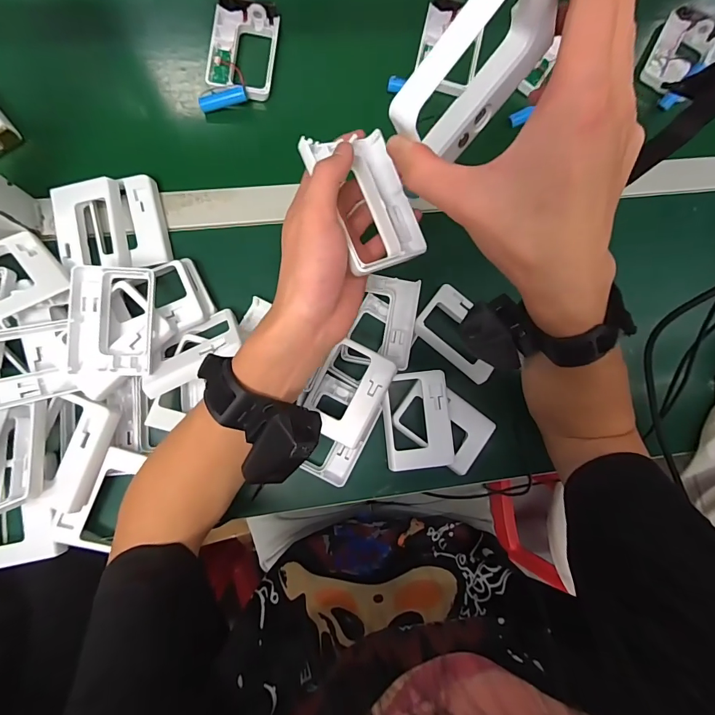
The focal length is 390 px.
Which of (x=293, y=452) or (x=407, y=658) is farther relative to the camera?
(x=407, y=658)

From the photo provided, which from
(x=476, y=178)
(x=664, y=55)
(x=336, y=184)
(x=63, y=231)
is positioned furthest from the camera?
(x=664, y=55)

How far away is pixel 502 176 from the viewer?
0.18m

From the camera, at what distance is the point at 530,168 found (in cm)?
17.3

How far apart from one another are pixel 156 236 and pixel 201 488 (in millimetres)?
257

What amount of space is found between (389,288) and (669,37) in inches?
19.05

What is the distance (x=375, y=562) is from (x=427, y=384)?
22.8 centimetres

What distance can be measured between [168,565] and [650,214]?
664mm

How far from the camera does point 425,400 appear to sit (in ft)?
1.27

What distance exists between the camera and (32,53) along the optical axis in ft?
1.38

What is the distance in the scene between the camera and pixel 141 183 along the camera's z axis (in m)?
0.39

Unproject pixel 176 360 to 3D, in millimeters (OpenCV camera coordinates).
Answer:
(-163, 3, 353)

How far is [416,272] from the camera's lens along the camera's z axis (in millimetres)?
398

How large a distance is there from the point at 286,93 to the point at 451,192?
35.8 cm

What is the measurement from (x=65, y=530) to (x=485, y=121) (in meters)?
0.46

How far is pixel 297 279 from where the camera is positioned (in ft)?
0.75

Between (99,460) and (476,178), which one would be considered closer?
(476,178)

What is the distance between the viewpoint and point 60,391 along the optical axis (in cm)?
34.7

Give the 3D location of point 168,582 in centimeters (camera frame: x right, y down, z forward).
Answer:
(-13.5, 16.1, 28.0)

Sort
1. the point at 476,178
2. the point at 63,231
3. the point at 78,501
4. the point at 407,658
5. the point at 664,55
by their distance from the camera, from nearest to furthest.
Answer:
the point at 476,178 → the point at 407,658 → the point at 78,501 → the point at 63,231 → the point at 664,55

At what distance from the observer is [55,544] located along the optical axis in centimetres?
35.7

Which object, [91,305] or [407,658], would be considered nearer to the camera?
[407,658]

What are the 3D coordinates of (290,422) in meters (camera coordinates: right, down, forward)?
(-0.041, 0.040, 0.241)
